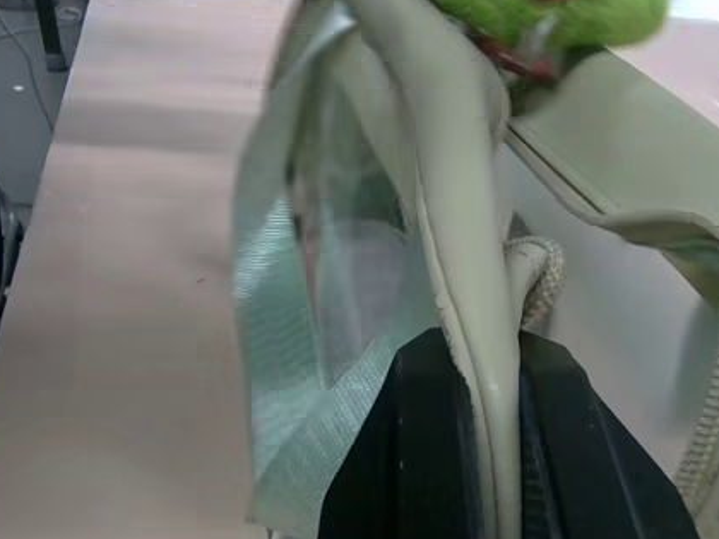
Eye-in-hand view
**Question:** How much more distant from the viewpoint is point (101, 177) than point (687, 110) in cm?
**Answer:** 28.2 cm.

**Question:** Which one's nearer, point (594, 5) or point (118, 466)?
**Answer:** Point (594, 5).

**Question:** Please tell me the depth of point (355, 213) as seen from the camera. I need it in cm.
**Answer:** 18.0 cm.

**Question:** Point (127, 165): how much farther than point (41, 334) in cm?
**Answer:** 12.2 cm.

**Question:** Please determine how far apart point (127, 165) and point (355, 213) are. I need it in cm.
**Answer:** 27.6 cm.

